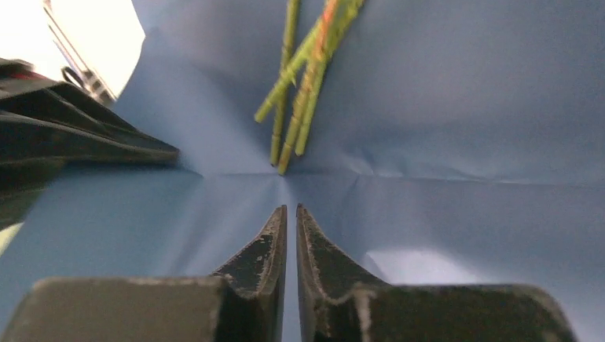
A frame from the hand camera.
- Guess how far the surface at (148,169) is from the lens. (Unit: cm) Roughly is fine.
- 21 centimeters
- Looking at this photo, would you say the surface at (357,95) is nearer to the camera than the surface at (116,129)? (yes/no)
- yes
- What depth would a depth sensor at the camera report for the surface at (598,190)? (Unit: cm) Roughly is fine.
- 10 centimeters
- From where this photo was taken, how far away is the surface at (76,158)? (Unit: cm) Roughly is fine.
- 17 centimeters
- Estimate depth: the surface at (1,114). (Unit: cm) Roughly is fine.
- 14 centimeters
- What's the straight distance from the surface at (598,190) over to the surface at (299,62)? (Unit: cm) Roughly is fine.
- 13 centimeters
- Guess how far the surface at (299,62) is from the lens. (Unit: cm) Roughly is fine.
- 17 centimeters
